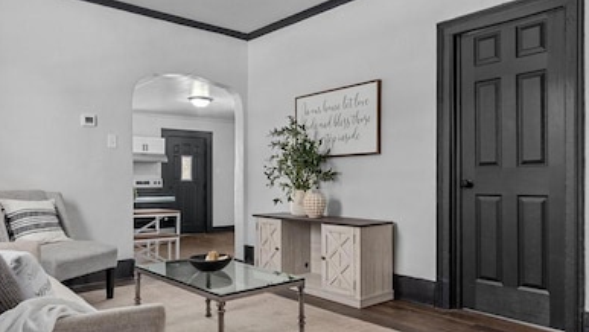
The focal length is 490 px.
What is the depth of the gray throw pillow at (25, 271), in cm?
172.3
